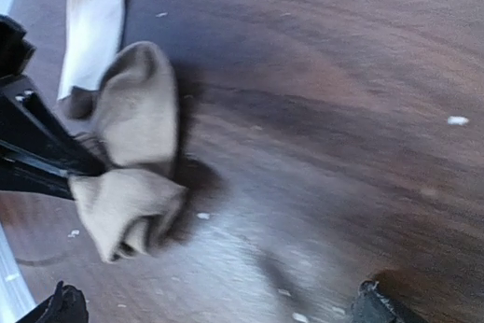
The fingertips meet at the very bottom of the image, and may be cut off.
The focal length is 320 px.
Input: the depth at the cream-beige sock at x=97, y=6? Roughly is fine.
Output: 9in.
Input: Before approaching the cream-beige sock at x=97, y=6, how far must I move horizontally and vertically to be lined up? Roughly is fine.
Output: 4in left, 4in up.
